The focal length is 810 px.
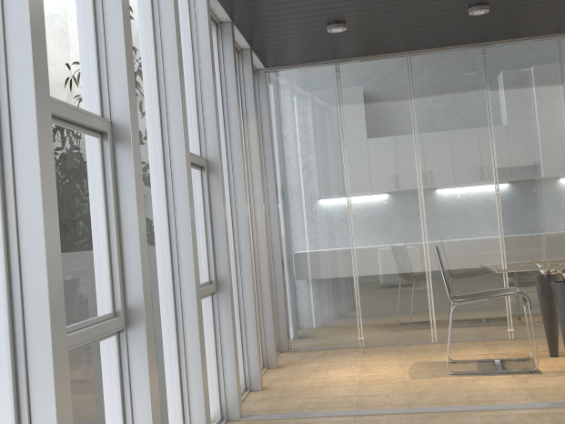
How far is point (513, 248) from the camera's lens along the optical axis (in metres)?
7.42

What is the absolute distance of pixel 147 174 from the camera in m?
3.76

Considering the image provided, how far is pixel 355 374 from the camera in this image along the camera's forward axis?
6225 mm

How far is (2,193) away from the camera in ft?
7.32

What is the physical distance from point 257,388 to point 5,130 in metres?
3.94

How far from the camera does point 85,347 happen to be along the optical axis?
2777 mm

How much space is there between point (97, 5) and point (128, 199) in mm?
785

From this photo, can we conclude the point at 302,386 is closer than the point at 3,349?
No

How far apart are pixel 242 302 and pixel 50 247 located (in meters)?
3.64

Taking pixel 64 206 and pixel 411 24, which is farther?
pixel 411 24

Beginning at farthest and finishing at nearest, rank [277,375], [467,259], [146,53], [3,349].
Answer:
[467,259], [277,375], [146,53], [3,349]

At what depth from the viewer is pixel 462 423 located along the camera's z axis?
4502 mm

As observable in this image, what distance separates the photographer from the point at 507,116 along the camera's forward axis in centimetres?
746

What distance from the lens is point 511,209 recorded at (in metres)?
7.43

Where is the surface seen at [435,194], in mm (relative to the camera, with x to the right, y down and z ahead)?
(1404, -165, 7553)

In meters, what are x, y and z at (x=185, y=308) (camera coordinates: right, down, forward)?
(-0.49, 0.49, 4.04)

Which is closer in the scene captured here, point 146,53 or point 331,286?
point 146,53

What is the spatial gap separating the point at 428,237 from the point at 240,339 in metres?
2.49

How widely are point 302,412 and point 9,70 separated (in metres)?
3.31

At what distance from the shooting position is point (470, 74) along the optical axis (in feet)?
24.6

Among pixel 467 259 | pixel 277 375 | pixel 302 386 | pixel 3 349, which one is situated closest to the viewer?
pixel 3 349

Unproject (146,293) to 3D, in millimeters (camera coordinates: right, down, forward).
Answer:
(-540, 322, 3170)

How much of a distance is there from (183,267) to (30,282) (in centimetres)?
183
